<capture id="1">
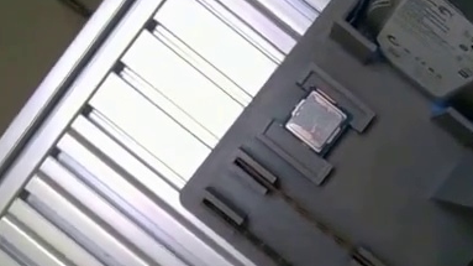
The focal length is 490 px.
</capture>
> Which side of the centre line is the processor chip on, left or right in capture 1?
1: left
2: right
2
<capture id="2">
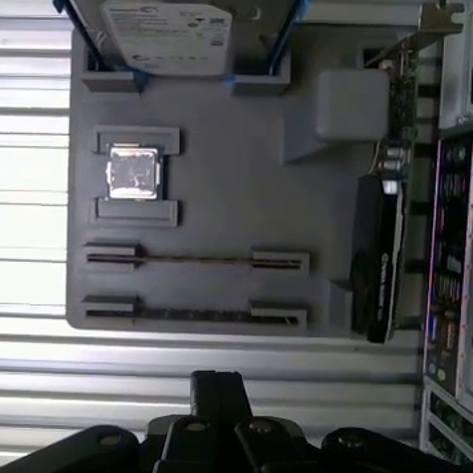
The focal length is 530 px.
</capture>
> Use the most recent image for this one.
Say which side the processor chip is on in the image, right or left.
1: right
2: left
2
